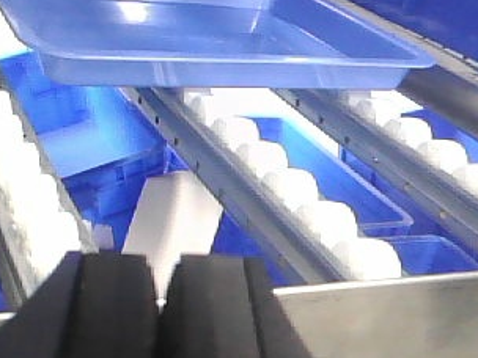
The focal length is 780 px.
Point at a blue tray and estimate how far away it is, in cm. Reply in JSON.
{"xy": [187, 22], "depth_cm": 67.2}
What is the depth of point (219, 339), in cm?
9.3
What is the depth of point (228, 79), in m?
0.48
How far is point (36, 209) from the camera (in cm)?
35.9
